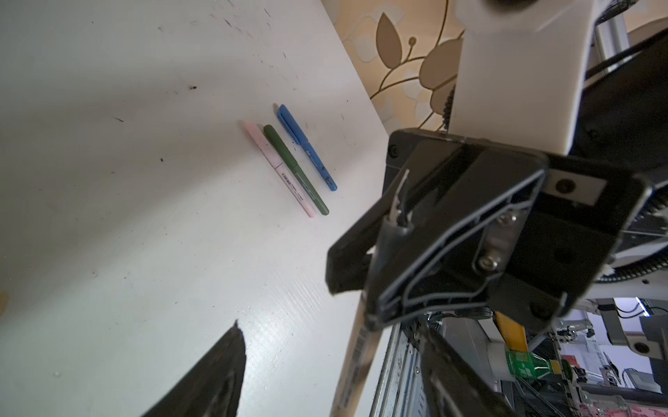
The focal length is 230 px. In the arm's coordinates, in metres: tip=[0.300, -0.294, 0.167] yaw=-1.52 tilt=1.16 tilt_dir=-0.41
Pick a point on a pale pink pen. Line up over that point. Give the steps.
Pale pink pen: pixel (251, 128)
Going straight down, the gripper lands at: (331, 342)
Offset right in the image ≈ 0.004 m
Offset up in the image ≈ 0.219 m
Image right, in the arm's axes = (cos(yaw), sin(yaw)) = (cos(-1.52), sin(-1.52)) = (0.051, -0.999)
Image up, in the arm's axes = (-sin(yaw), cos(yaw)) = (0.999, 0.051)
Move = offset right × image right + offset up × image up = 0.004 × (0.051, -0.999) + 0.219 × (0.999, 0.051) = (0.219, 0.007) m
New position = tip + move = (0.300, -0.294) + (0.219, 0.007) = (0.519, -0.287) m
Length of the move = √(0.219² + 0.007²) = 0.219 m
Lined up to begin with (within 0.02 m)? 0.219 ≥ 0.02, so no
